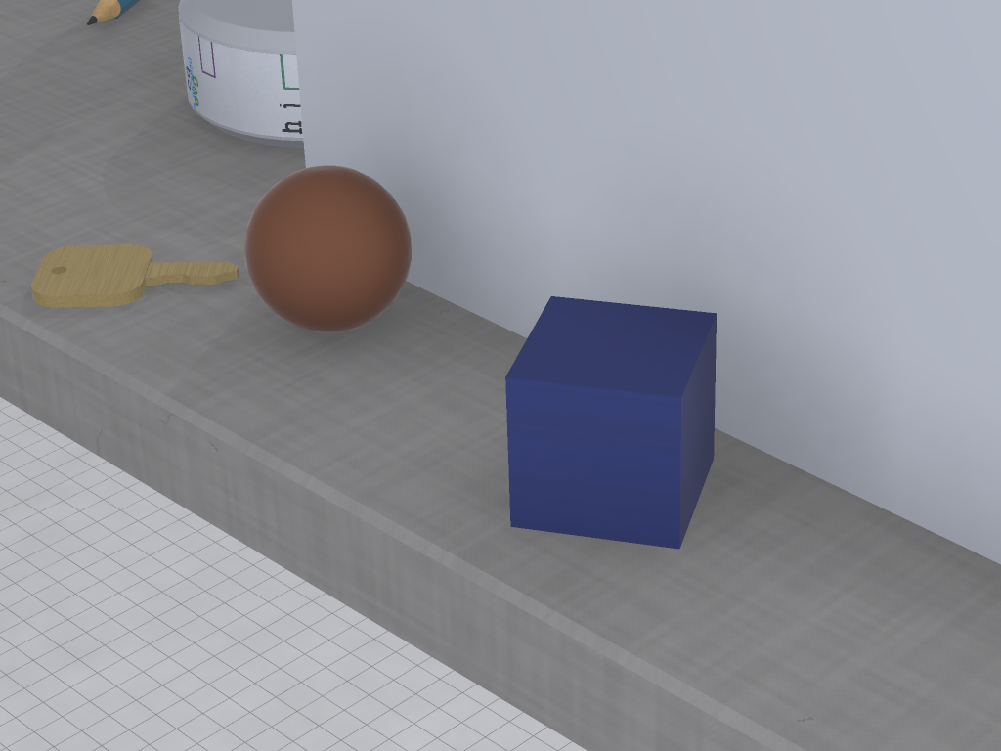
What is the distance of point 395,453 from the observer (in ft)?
1.565

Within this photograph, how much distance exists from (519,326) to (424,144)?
4.9 cm

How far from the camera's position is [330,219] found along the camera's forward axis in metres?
0.501

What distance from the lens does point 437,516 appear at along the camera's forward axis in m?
0.455

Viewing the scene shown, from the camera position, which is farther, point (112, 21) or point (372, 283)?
point (112, 21)

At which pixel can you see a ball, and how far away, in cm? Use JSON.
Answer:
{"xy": [327, 249], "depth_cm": 50.1}

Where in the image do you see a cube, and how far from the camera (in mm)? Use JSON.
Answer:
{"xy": [612, 420], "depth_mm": 431}

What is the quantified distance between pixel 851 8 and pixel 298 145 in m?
0.245

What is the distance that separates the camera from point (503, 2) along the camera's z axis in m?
0.483

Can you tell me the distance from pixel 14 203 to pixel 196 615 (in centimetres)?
144.2

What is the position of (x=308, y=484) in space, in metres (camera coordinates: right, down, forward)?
(-0.041, 0.023, 0.470)

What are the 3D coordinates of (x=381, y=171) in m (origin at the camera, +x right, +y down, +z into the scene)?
(-0.029, -0.050, 0.540)

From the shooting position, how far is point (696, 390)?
17.31 inches

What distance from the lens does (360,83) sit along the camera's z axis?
533 mm

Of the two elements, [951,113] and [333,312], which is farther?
[333,312]

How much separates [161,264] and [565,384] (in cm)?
16.2

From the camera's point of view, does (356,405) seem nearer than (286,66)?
Yes

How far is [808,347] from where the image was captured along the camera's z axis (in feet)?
1.480

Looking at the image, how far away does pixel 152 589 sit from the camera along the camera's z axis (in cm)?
204.5
